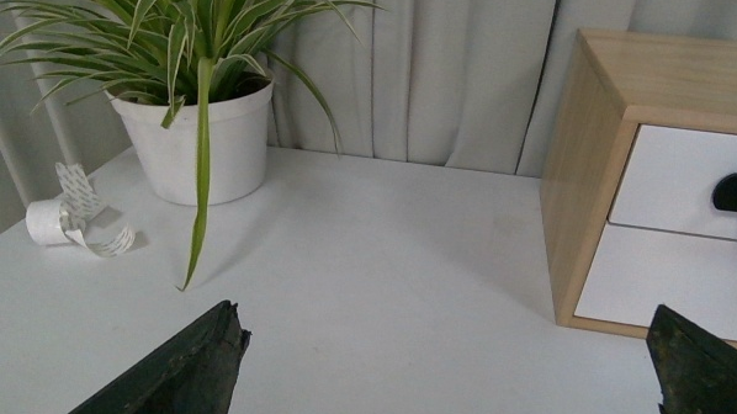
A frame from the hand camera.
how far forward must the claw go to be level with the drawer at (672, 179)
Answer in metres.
It's 0.243 metres.
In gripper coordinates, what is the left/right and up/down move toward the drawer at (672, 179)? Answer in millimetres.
The gripper should go 191 millimetres right and 78 millimetres down.
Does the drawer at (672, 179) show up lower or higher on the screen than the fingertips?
The drawer at (672, 179) is higher in the picture.
